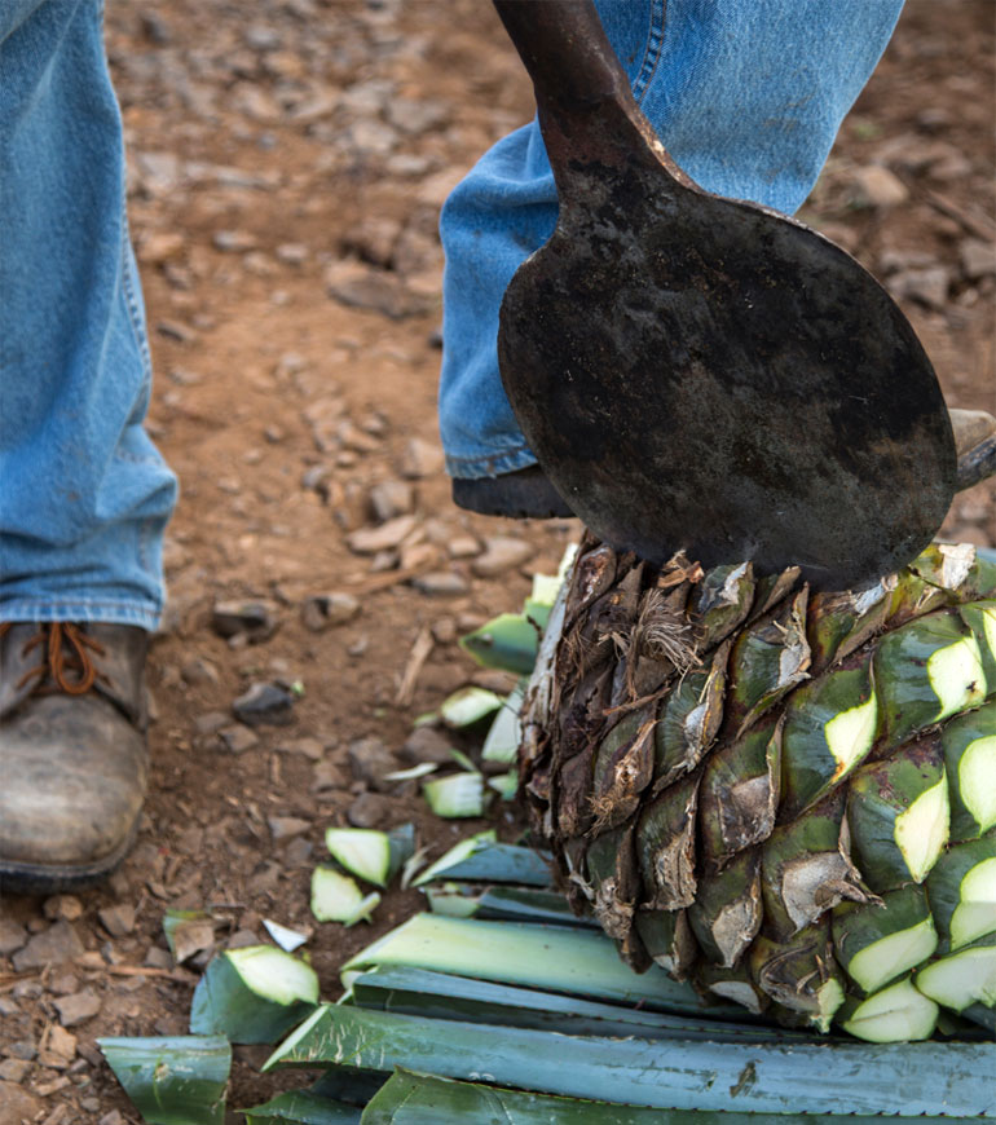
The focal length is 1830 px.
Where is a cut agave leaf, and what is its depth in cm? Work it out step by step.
Position in the image: (540, 1009)
Endpoints: (353, 985), (811, 1040)
Apparent size = √((811 − 353)² + (1040 − 985)²) = 461 px
Actual size ≈ 26.8 cm
Distance = focal length × actual size ÷ apparent size = 1830 × 26.8 ÷ 461 = 106.4 cm
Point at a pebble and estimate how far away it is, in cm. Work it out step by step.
Position in the image: (371, 290)
Endpoints: (325, 273), (427, 309)
Apparent size = √((427 − 325)² + (309 − 273)²) = 108 px
Actual size ≈ 10.8 cm
Distance = focal length × actual size ÷ apparent size = 1830 × 10.8 ÷ 108 = 183.0 cm
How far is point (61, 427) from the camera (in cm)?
123.7
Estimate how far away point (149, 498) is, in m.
1.305
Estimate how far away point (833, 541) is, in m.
0.965
